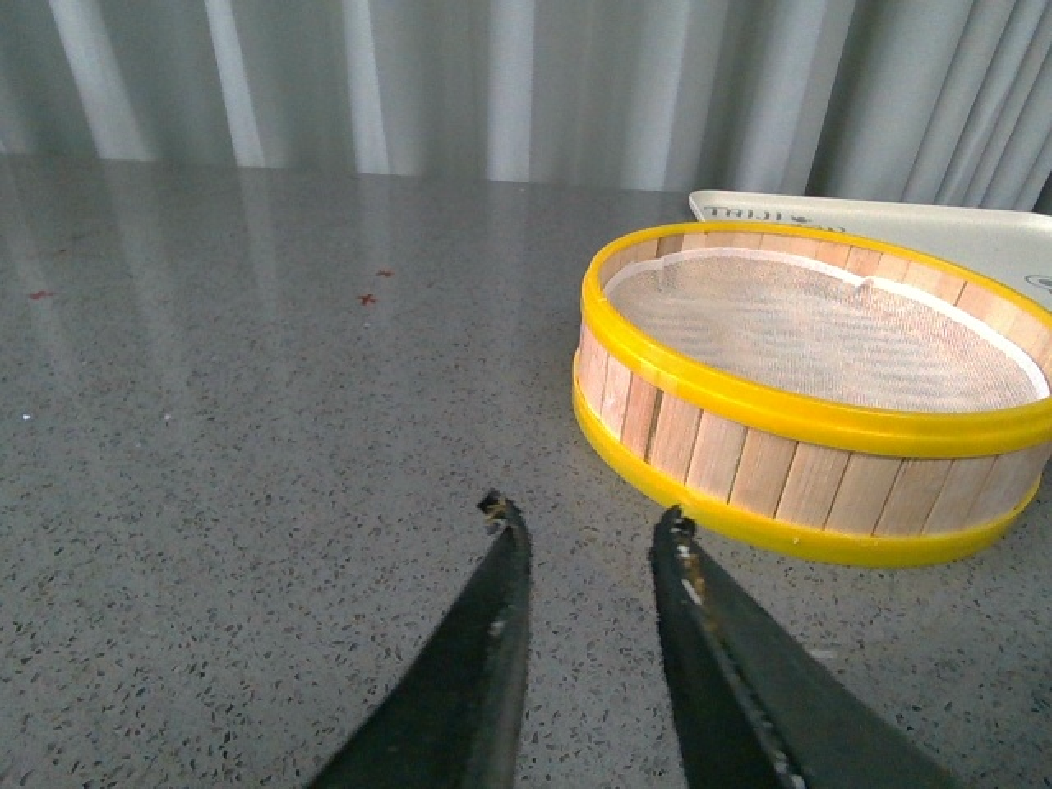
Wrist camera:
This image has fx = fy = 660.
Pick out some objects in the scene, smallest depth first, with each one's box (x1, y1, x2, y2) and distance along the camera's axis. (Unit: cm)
- round wooden yellow-rimmed tray: [574, 222, 1052, 565]; 23.8 cm
- white plastic tray: [689, 191, 1052, 311]; 61.4 cm

